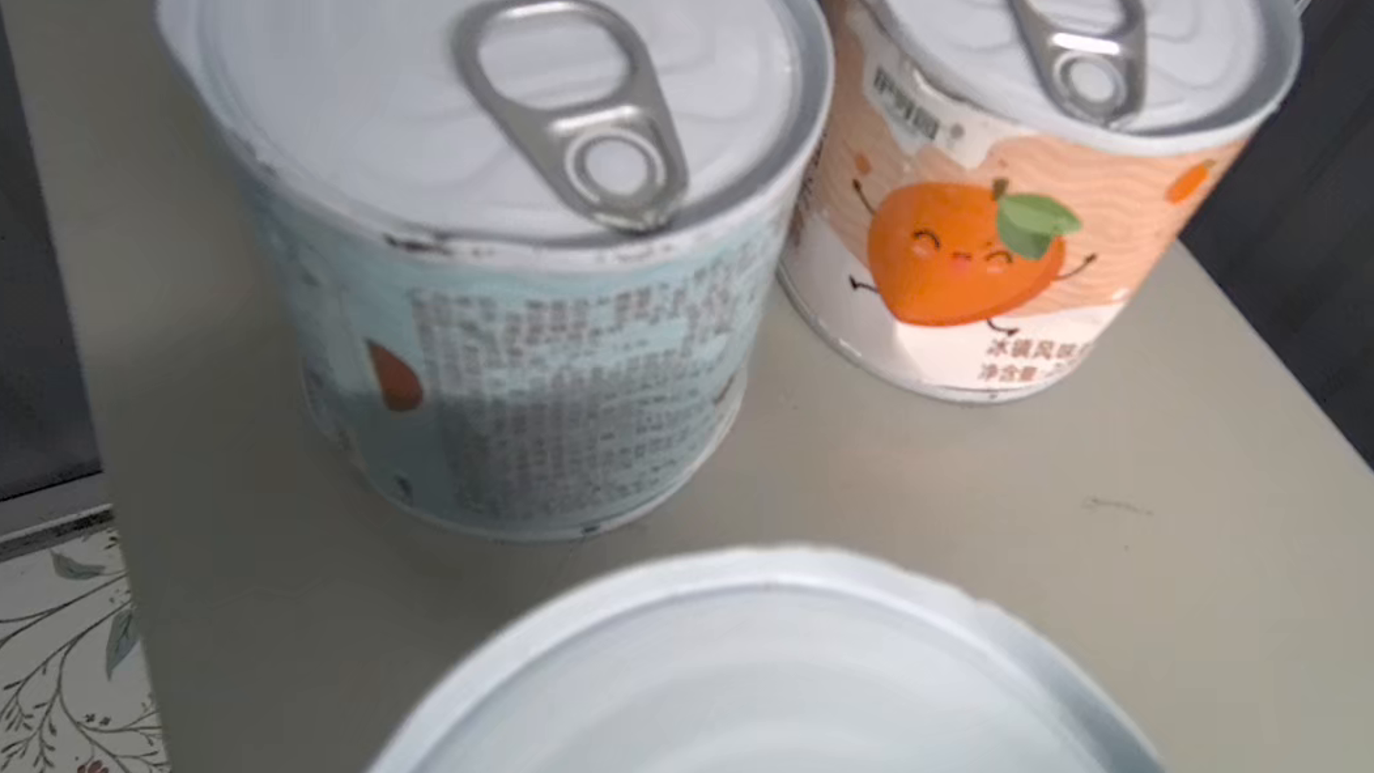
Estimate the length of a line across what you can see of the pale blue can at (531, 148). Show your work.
Real size ~ 7.2 cm
Opposite edges: (271, 254), (826, 29)
Size in pixels = sqrt((826 - 271)**2 + (254 - 29)**2) = 599 px
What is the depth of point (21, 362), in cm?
42.2
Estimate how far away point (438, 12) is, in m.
0.10
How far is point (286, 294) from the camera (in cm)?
10.5
